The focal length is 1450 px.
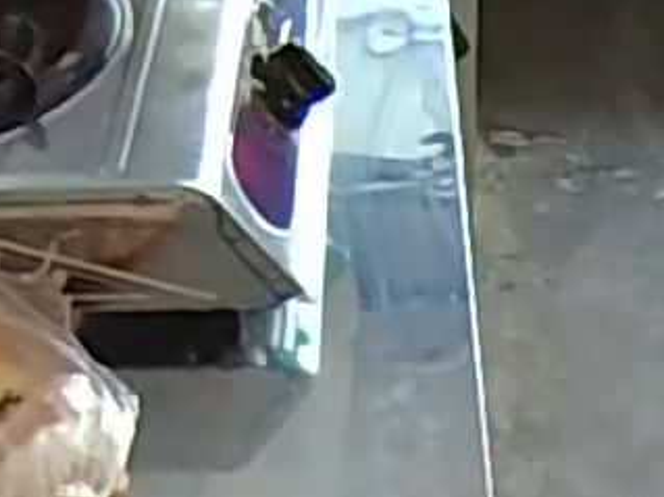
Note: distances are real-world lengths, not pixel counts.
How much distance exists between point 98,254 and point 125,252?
1.5 centimetres

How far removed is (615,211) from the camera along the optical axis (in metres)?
2.04

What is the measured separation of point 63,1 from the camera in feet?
2.73

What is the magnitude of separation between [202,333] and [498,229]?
1251 millimetres

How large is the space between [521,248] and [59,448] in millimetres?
1384

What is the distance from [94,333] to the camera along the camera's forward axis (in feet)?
2.58

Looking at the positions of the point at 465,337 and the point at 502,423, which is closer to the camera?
the point at 465,337

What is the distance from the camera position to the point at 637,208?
80.13 inches

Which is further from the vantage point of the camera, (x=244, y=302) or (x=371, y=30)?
(x=371, y=30)

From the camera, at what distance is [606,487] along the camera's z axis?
1679 mm

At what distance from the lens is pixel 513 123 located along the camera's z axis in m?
2.20

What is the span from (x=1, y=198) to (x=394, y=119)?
1.19 meters

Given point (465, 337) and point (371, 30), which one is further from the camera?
point (371, 30)

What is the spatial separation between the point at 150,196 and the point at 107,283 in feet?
0.20

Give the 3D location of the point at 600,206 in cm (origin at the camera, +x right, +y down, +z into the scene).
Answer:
(37.3, -5.9, 204.3)

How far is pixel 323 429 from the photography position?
731 millimetres

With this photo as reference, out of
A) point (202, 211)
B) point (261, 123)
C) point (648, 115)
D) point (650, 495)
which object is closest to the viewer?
point (202, 211)

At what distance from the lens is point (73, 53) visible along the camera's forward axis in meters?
0.80

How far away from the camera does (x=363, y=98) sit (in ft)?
6.07

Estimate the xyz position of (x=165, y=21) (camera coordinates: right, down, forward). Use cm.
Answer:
(-9.6, -13.1, 82.8)

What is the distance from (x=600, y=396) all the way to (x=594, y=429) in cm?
6.2

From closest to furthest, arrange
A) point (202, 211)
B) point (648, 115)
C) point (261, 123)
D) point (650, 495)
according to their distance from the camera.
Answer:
point (202, 211) → point (261, 123) → point (650, 495) → point (648, 115)

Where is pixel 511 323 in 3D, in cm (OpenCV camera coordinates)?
(22.9, 9.5, 188.8)
